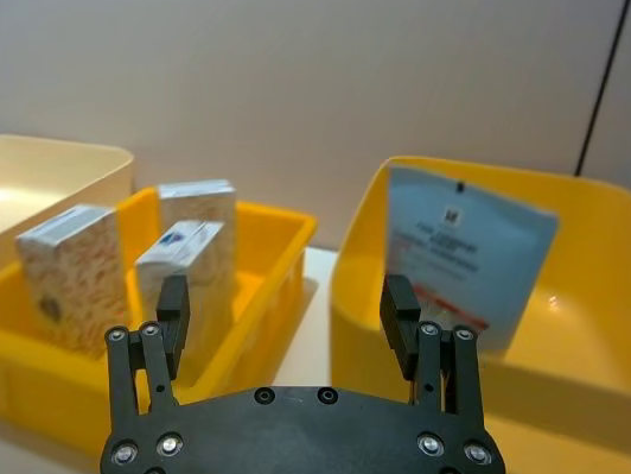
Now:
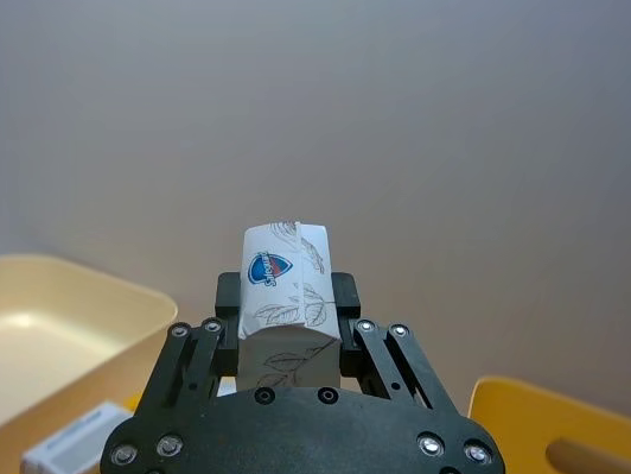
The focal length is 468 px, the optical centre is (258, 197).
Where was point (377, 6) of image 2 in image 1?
out of view
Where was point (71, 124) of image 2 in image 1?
out of view
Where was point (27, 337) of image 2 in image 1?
[2, 207]
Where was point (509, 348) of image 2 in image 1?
[411, 130]
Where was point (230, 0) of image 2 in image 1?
out of view
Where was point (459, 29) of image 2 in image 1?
out of view
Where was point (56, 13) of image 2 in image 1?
out of view
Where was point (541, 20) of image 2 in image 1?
out of view
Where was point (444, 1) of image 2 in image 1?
out of view
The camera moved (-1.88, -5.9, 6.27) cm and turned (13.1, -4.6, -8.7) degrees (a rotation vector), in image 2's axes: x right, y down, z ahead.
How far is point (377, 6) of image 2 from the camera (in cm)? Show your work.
In image 1: out of view, so can't triangulate
Depth ~ 40.0 cm
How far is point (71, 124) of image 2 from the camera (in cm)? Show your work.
In image 1: out of view, so can't triangulate
Depth ~ 56.7 cm
